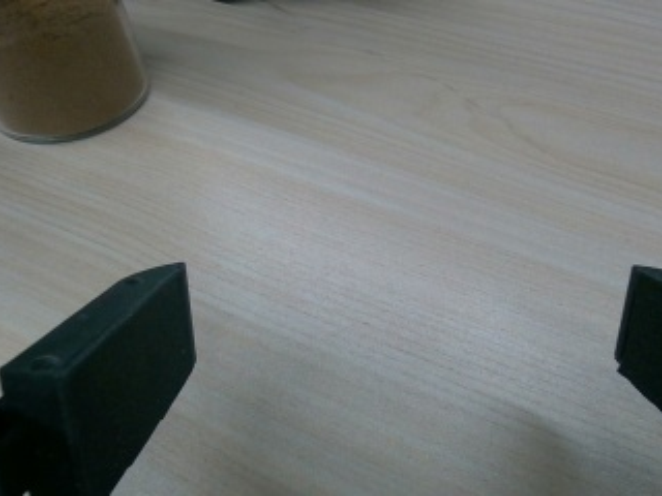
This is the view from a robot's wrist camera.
### Q: distance between point column 189, row 85 and the brown jar at pixel column 48, row 67? No need to be exact. Answer in a sentence.
The distance from point column 189, row 85 to the brown jar at pixel column 48, row 67 is 5 centimeters.

### Check if the brown jar at pixel column 48, row 67 is closer to camera than point column 189, row 85. (Y/N)
Y

### distance from camera to point column 187, row 443? No need to be exact. Answer in a sentence.
From where the picture was taken, point column 187, row 443 is about 11 centimeters away.

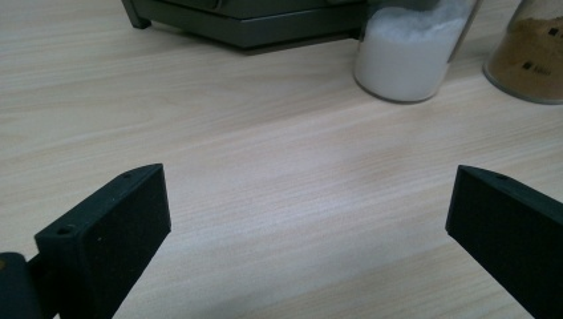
### Q: distance between point column 247, row 33 and the dark three-sided tray at pixel column 252, row 25? No need to be exact. Answer in a sentence.
The distance from point column 247, row 33 to the dark three-sided tray at pixel column 252, row 25 is 1 centimeter.

### Check if the dark three-sided tray at pixel column 252, row 25 is closer to camera than point column 17, row 245. (Y/N)
N

### distance from camera to point column 41, row 217? No need to be exact. Answer in a sentence.
From where the picture was taken, point column 41, row 217 is about 18 centimeters away.

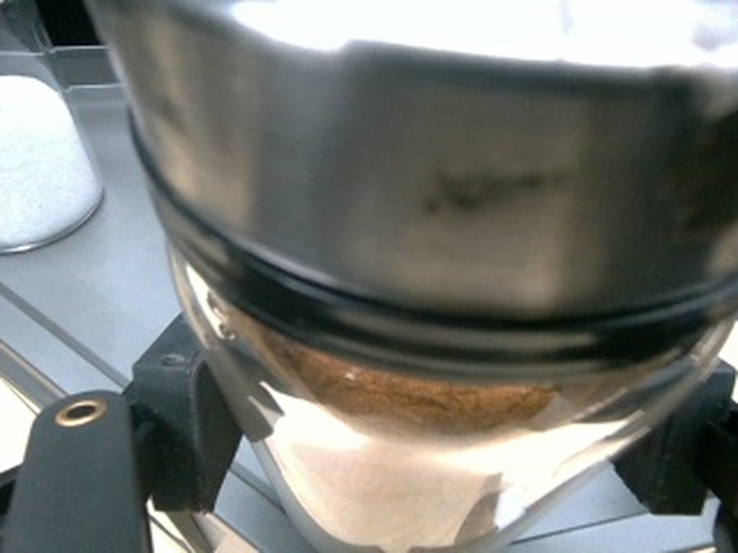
### Q: distance between point column 88, row 213 and point column 121, row 118? No need to be exact. Answer in a sentence.
The distance from point column 88, row 213 to point column 121, row 118 is 7 centimeters.

### Check if point column 26, row 77 is closer to camera than point column 187, row 381. (Y/N)
N

### distance from camera to point column 197, row 457? No need to be exact. Answer in a sentence.
From where the picture was taken, point column 197, row 457 is about 7 centimeters away.

